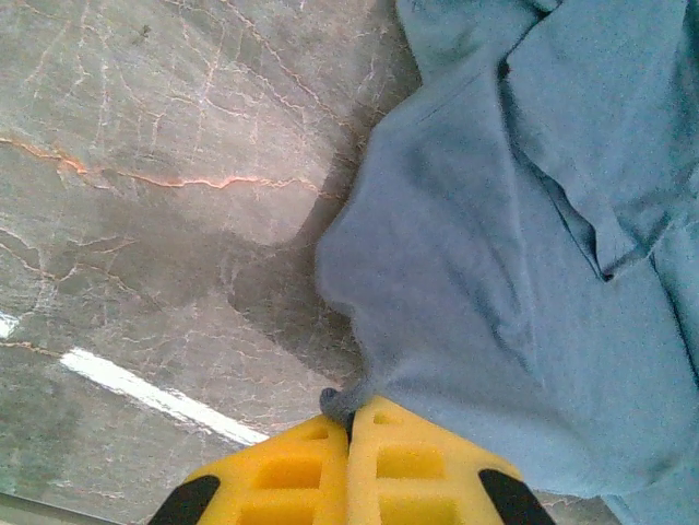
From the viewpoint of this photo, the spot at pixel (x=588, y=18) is 24 centimeters away.
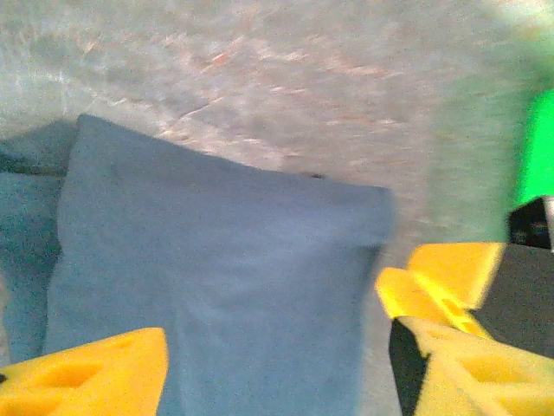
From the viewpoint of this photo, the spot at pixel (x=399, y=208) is 30 centimeters away.
